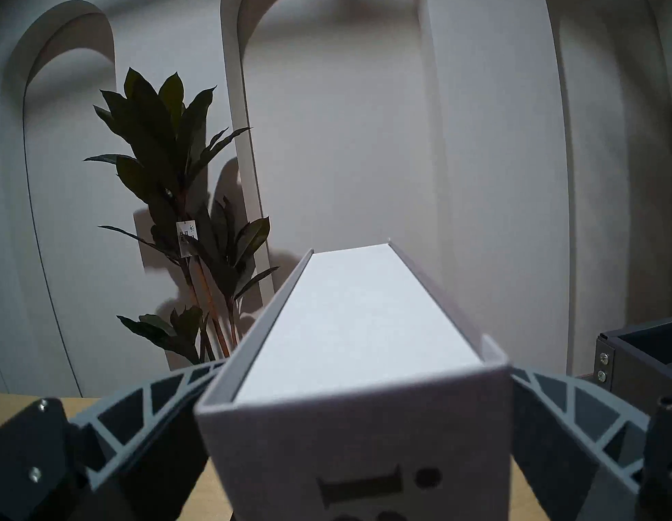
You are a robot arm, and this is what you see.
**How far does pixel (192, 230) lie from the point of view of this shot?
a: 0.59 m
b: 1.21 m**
b: 1.21 m

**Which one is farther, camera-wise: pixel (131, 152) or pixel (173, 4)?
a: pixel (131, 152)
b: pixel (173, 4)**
a: pixel (131, 152)

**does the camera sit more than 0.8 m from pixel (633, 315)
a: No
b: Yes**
b: Yes

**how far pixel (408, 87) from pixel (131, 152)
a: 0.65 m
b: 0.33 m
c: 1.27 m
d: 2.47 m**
c: 1.27 m

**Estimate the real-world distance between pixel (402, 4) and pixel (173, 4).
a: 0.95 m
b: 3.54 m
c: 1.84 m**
a: 0.95 m

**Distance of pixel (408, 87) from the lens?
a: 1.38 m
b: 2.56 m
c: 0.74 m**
a: 1.38 m

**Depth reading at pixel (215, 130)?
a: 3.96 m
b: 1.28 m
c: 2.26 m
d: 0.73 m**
b: 1.28 m

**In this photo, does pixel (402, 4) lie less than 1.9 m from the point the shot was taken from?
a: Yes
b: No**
a: Yes

